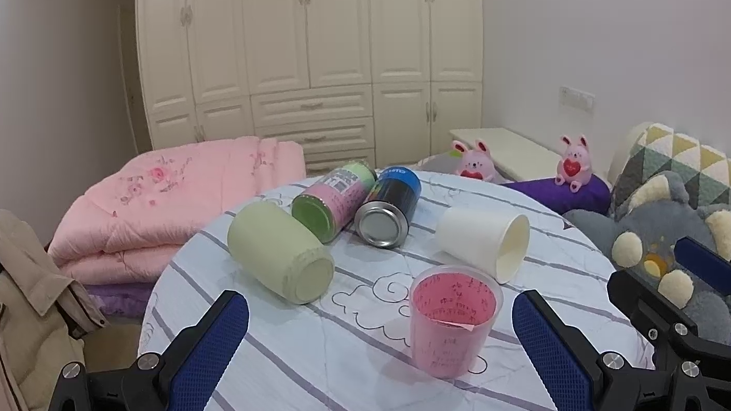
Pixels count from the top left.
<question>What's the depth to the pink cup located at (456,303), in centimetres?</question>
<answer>24.1 centimetres.</answer>
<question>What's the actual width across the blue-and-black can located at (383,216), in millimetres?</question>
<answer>58 millimetres.</answer>
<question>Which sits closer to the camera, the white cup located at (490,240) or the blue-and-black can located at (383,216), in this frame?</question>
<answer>The white cup.</answer>
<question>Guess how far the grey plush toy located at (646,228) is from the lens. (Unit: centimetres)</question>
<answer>58.8 centimetres.</answer>
